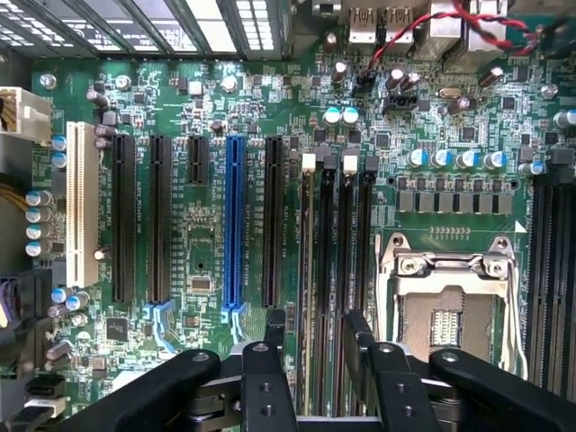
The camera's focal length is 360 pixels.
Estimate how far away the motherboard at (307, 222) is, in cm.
19.4
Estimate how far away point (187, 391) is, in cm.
8.8
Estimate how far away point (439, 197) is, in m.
0.18
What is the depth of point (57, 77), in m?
0.19
